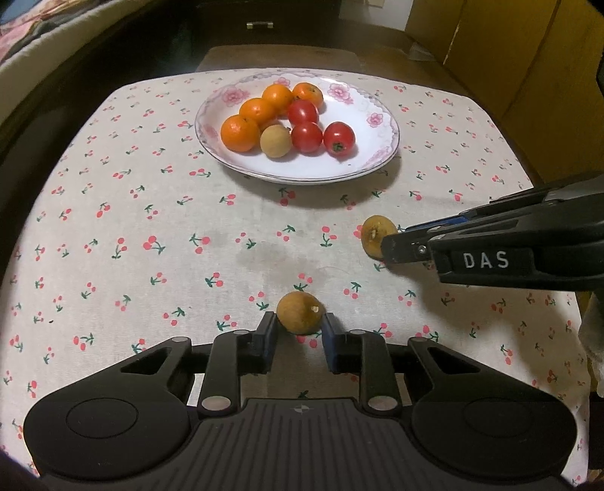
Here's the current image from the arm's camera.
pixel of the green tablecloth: not in the image
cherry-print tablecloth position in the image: (x=151, y=212)
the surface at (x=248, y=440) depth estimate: 0.048 meters
